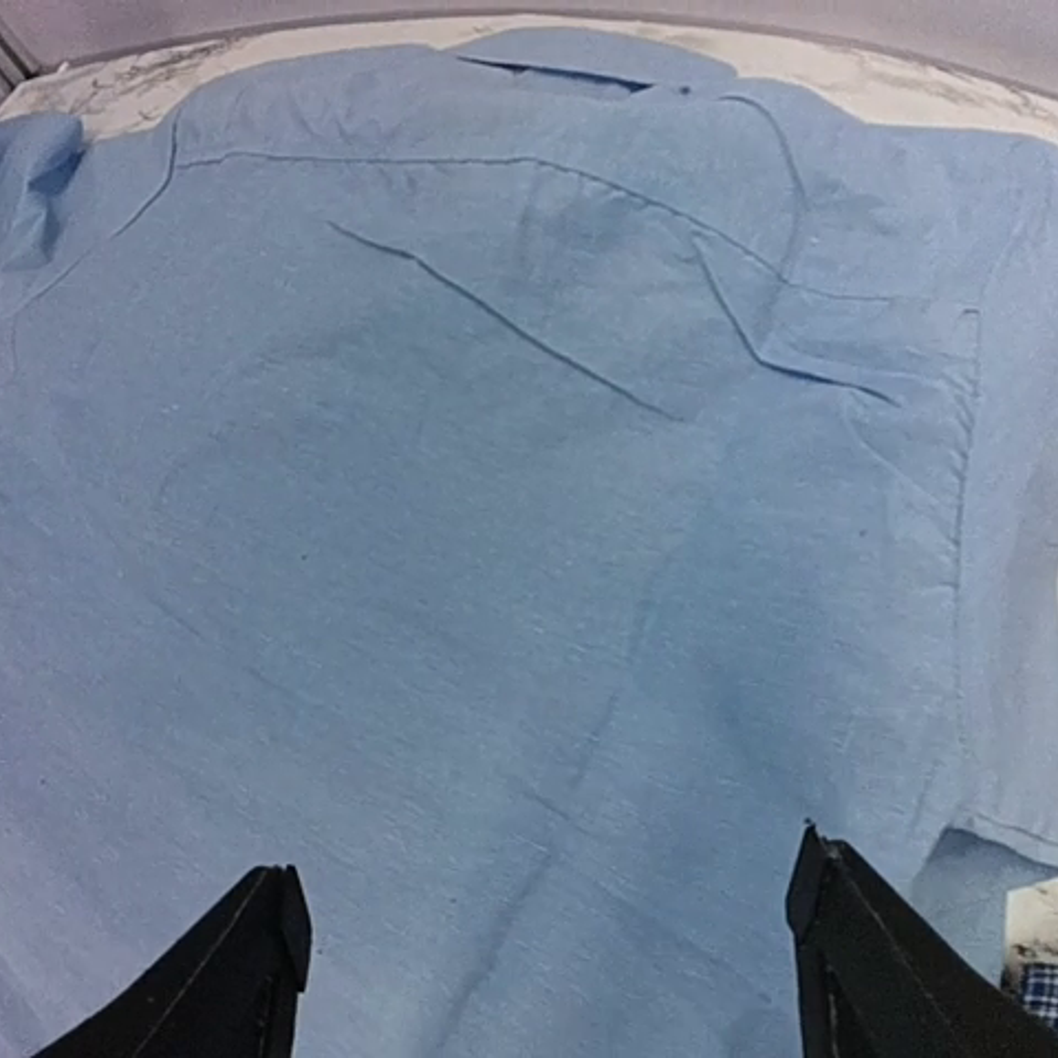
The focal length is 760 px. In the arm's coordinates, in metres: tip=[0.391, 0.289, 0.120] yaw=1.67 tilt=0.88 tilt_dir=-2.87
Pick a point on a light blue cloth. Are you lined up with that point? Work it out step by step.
Light blue cloth: pixel (501, 479)
Going straight down, the gripper lands at: (610, 870)
Gap right in the picture ≈ -0.028 m
Gap up in the picture ≈ 0.118 m
Picture right, in the arm's axes = (cos(yaw), sin(yaw)) = (cos(1.67), sin(1.67)) = (-0.099, 0.995)
Picture up, in the arm's axes = (-sin(yaw), cos(yaw)) = (-0.995, -0.099)
Move = gap right · picture right + gap up · picture up = -0.028 · (-0.099, 0.995) + 0.118 · (-0.995, -0.099) = (-0.115, -0.040) m
Target = tip + move = (0.391, 0.289) + (-0.115, -0.040) = (0.276, 0.249) m
Length of the move = √((-0.115)² + (-0.040)²) = 0.122 m
Lined up (within 0.02 m)? 0.122 ≥ 0.02, so no
